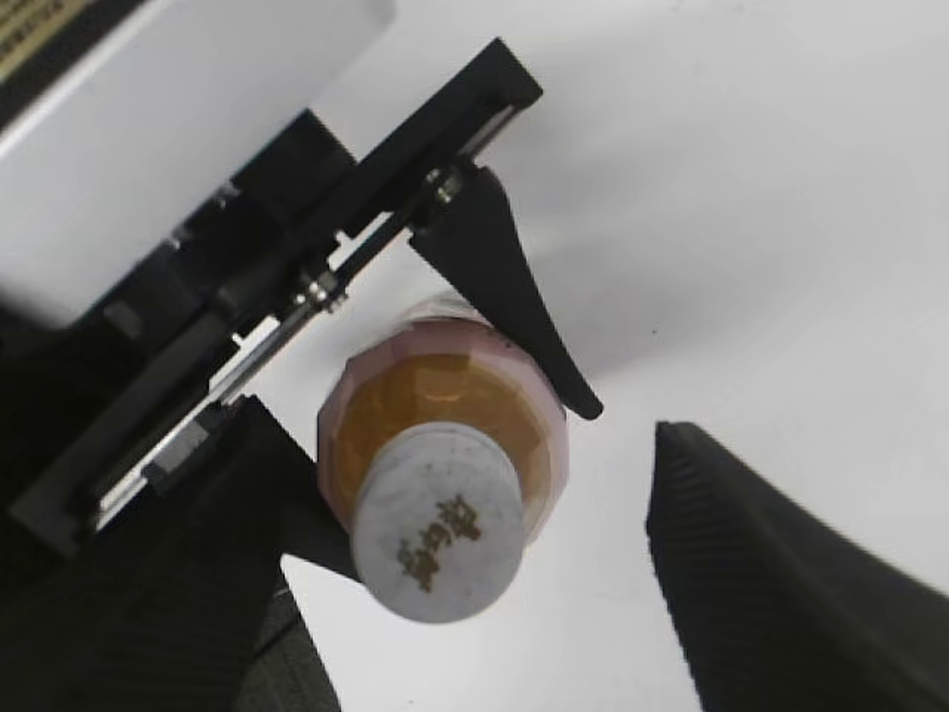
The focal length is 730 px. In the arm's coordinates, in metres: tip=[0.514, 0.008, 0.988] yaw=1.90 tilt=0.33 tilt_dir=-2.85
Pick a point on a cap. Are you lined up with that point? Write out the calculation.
Cap: pixel (441, 519)
Going straight down, the gripper lands at: (471, 480)
Error right in the image ≈ -0.005 m
Error up in the image ≈ -0.007 m
Image right, in the arm's axes = (cos(yaw), sin(yaw)) = (cos(1.90), sin(1.90)) = (-0.323, 0.946)
Image up, in the arm's axes = (-sin(yaw), cos(yaw)) = (-0.946, -0.323)
Move = error right × image right + error up × image up = -0.005 × (-0.323, 0.946) + (-0.007) × (-0.946, -0.323) = (0.008, -0.002) m
Goal = tip + move = (0.514, 0.008) + (0.008, -0.002) = (0.522, 0.006) m
Distance to move = √(0.008² + (-0.002)²) = 0.008 m
Lined up (within 0.02 m)? 0.008 < 0.02, so yes
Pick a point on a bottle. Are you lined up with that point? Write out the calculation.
Bottle: pixel (432, 401)
Going straight down, the gripper lands at: (471, 480)
Error right in the image ≈ -0.008 m
Error up in the image ≈ 0.006 m
Image right, in the arm's axes = (cos(yaw), sin(yaw)) = (cos(1.90), sin(1.90)) = (-0.323, 0.946)
Image up, in the arm's axes = (-sin(yaw), cos(yaw)) = (-0.946, -0.323)
Move = error right × image right + error up × image up = -0.008 × (-0.323, 0.946) + 0.006 × (-0.946, -0.323) = (-0.003, -0.010) m
Goal = tip + move = (0.514, 0.008) + (-0.003, -0.010) = (0.511, -0.002) m
Distance to move = √((-0.003)² + (-0.010)²) = 0.010 m
Lined up (within 0.02 m)? 0.010 < 0.02, so yes
